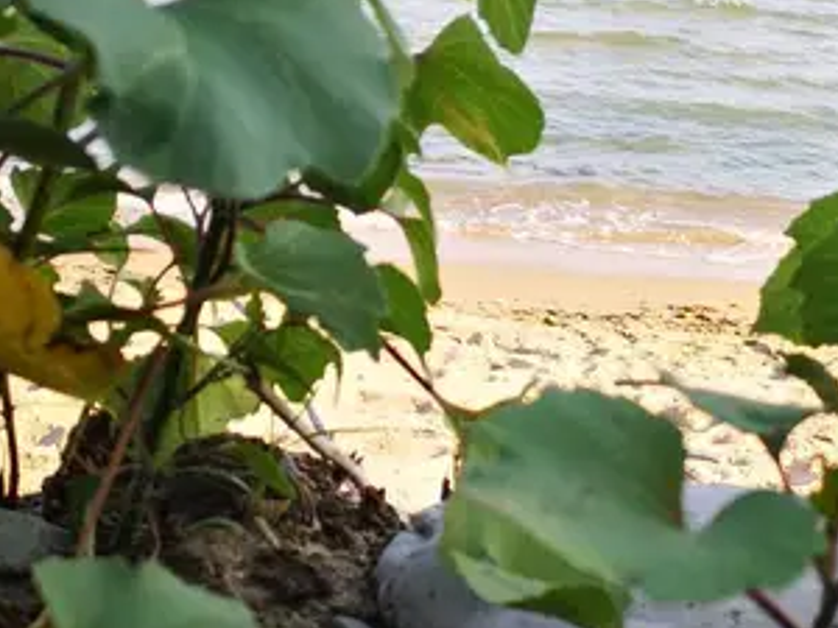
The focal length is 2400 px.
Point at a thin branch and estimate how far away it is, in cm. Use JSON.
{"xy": [118, 453], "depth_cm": 58.3}
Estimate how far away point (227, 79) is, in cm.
48.4
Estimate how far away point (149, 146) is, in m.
0.477
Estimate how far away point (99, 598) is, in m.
0.485
